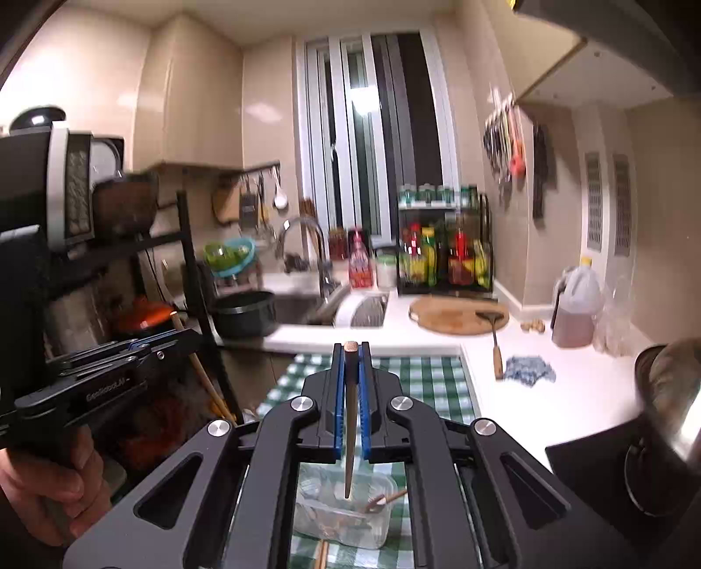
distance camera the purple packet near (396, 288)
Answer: not in frame
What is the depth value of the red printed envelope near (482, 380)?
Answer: not found
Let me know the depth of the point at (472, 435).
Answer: 0.062 meters
